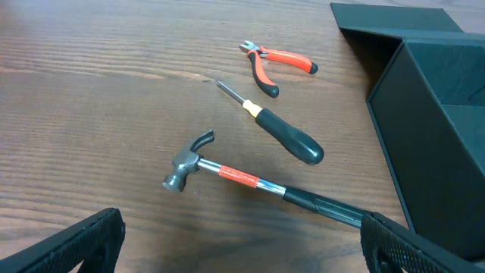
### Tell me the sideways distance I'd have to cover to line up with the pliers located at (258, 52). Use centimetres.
right 1.9

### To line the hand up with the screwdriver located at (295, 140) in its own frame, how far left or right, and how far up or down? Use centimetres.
right 4.9, down 3.3

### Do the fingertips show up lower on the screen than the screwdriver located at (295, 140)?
yes

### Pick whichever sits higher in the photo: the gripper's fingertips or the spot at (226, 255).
the gripper's fingertips

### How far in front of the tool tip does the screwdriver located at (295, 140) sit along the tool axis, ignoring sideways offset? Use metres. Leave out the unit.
0.136

